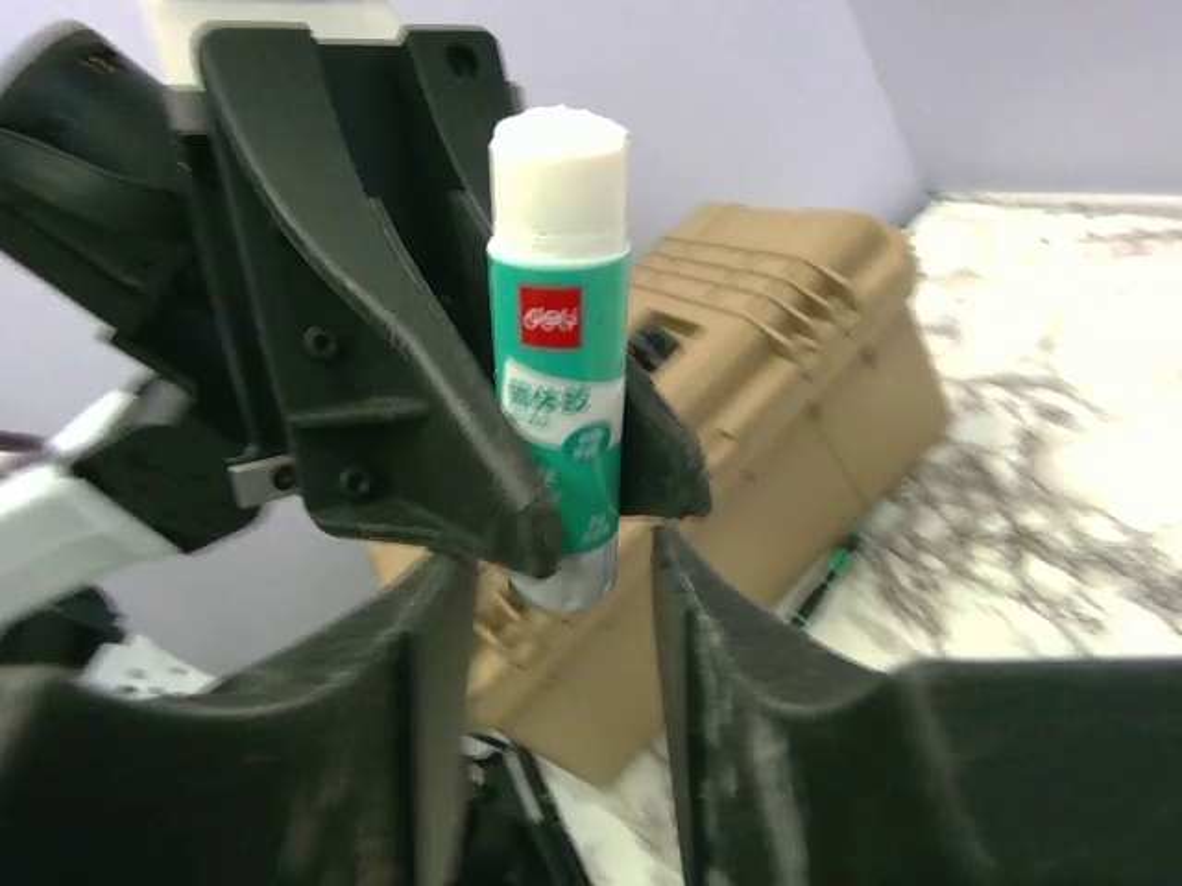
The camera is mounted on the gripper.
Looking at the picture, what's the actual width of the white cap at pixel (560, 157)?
The real width of the white cap at pixel (560, 157) is roughly 0.018 m.
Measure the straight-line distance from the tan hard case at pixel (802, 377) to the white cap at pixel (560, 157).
The white cap at pixel (560, 157) lies at a distance from the tan hard case at pixel (802, 377) of about 0.398 m.
